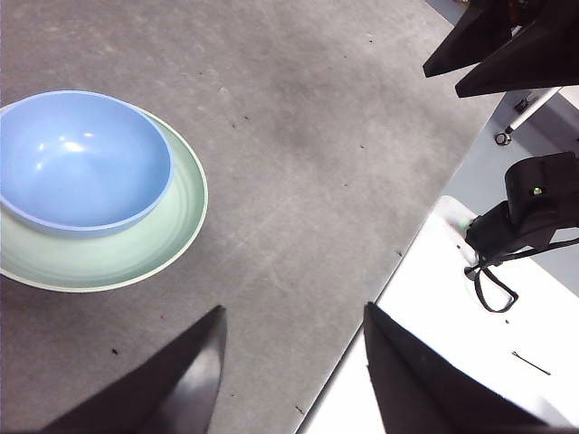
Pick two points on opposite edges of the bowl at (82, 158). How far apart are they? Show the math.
Physical span ~ 12.0 cm
Opposite edges: (86, 91), (86, 237)
Apparent span = 237 - 91 = 146 px
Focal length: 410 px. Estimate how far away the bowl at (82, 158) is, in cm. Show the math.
Depth = focal length * physical span / apparent span = 410 * 12.0 / 146 = 33.7 cm
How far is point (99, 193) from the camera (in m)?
0.348
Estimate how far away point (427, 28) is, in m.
0.830
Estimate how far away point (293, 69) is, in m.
0.587
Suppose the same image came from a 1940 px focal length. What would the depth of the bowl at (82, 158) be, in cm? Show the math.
Depth = focal length * physical span / apparent span = 1940 * 12.0 / 146 = 159.5 cm
